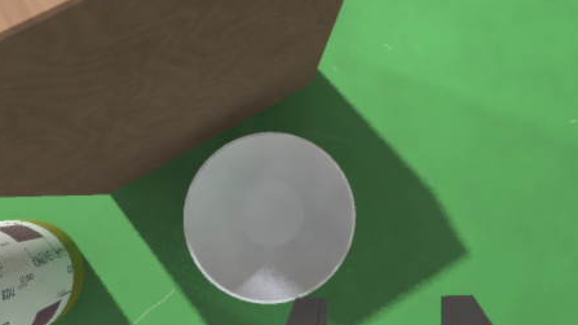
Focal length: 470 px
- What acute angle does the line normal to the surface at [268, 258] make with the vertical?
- roughly 49°
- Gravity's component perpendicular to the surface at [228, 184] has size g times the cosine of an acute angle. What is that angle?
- roughly 53°
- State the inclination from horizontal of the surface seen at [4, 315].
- roughly 90°
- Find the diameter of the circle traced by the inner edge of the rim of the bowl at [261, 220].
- roughly 3 inches
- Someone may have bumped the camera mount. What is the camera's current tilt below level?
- roughly 86°
